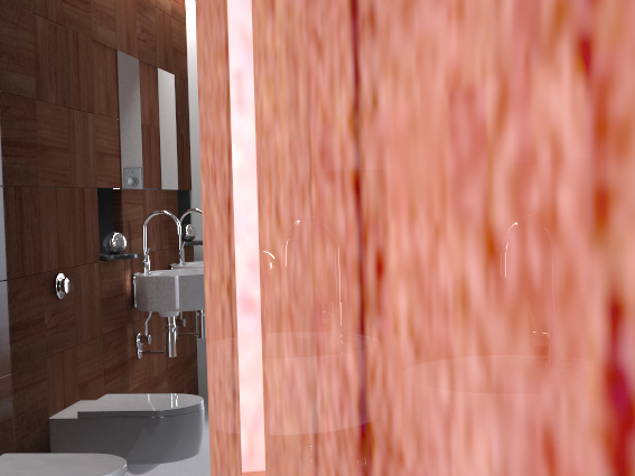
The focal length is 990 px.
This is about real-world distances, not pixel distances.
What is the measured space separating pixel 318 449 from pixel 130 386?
3.09 m

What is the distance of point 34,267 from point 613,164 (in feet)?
11.1

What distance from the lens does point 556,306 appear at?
0.22m

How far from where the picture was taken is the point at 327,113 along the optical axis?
0.38 m

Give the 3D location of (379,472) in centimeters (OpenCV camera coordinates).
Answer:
(2, 8, 34)

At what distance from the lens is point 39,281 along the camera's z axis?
135 inches

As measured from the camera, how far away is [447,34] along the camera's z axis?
27 centimetres

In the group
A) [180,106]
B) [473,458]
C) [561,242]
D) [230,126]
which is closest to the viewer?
[561,242]

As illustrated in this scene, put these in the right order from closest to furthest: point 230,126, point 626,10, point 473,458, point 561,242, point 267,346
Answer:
point 626,10
point 561,242
point 473,458
point 267,346
point 230,126

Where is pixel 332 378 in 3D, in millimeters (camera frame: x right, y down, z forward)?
(6, 54, 381)

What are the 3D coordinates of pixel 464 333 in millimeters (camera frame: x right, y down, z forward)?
(40, 26, 269)

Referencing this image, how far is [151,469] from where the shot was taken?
340 cm

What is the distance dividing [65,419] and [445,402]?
10.9ft

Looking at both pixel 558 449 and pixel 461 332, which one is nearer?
pixel 558 449

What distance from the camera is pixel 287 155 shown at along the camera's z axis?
430 mm

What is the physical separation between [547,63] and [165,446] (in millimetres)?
3304

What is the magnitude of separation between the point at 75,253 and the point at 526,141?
3287 millimetres

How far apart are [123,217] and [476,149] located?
10.5ft

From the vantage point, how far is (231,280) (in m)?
0.52

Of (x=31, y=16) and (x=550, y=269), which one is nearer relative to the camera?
(x=550, y=269)

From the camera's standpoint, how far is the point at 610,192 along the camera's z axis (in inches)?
7.9

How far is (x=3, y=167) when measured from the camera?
135 inches

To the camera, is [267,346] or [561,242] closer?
[561,242]
